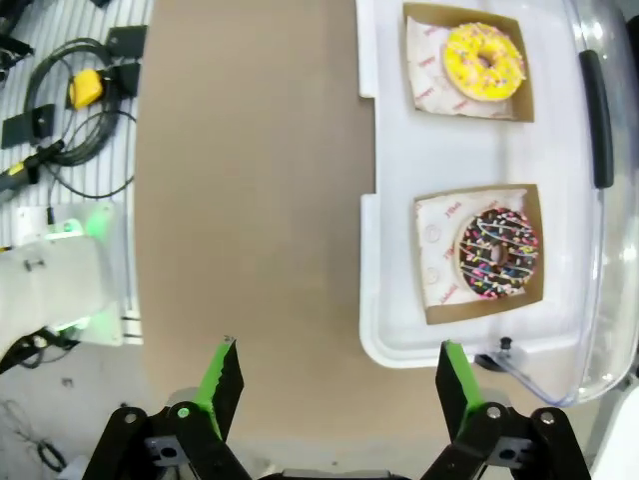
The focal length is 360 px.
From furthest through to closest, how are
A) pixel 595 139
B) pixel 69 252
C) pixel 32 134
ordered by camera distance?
pixel 32 134
pixel 69 252
pixel 595 139

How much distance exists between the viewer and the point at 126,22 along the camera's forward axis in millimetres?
484

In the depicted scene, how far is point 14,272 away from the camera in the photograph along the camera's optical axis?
1.054ft

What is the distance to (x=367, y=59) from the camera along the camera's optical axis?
13.07 inches

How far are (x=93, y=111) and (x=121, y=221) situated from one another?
0.20 meters

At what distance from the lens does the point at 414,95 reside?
337 mm

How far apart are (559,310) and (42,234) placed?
791 mm

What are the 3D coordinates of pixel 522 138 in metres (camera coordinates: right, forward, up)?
(0.232, 0.356, 0.125)

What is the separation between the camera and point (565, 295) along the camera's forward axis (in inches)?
14.79

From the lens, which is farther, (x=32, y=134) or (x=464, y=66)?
(x=32, y=134)

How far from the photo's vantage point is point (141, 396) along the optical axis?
1.35 meters

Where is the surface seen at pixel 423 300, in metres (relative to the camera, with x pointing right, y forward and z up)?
(0.109, 0.369, -0.055)

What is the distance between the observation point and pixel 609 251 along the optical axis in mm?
354

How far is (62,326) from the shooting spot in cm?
43.2

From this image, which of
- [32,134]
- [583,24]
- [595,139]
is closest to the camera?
[595,139]

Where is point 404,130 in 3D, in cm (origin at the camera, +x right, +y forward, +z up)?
(8.8, 35.5, 12.2)

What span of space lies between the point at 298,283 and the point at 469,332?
0.648ft

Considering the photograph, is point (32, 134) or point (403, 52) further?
point (32, 134)

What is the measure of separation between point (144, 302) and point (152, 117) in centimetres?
21.3

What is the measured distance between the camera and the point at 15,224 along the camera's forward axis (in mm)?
513

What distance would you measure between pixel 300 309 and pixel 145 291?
0.18 meters

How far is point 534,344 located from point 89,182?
0.69 metres

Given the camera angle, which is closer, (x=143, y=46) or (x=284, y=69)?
(x=284, y=69)
